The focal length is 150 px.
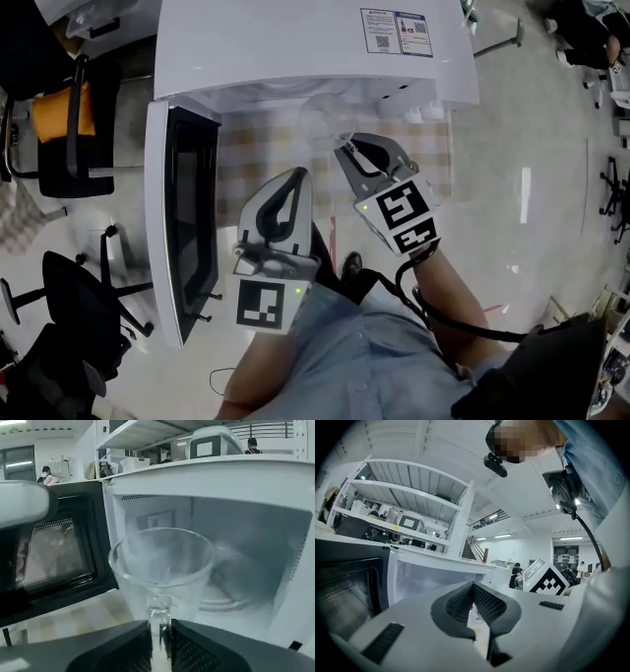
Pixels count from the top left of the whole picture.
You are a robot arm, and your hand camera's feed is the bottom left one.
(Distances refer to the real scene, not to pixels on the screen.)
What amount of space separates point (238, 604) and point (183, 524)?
0.283 meters

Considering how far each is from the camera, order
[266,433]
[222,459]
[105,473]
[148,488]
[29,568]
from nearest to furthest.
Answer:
[222,459] → [148,488] → [29,568] → [105,473] → [266,433]

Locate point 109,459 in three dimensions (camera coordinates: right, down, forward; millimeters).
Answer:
(-1663, -2979, 4612)

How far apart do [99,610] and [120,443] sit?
181.5 cm

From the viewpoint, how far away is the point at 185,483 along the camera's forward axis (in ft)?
0.455

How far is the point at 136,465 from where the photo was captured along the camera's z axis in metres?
1.648

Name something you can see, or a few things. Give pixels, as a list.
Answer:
- clear glass cup [162,563]

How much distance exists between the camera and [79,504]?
0.809 feet

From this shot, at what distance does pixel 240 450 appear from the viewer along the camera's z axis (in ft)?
2.479

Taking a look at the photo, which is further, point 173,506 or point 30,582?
point 173,506

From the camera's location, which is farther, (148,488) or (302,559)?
(148,488)

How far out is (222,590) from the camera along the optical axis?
259mm

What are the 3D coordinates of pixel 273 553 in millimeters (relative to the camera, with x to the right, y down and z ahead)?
(271, 17, 293)

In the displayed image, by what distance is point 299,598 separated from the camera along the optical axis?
8.4cm

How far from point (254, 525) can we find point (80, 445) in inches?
217.01

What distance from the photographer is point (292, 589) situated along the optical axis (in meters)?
0.089

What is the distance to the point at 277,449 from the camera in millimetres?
3559

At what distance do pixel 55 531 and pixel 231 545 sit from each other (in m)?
0.415
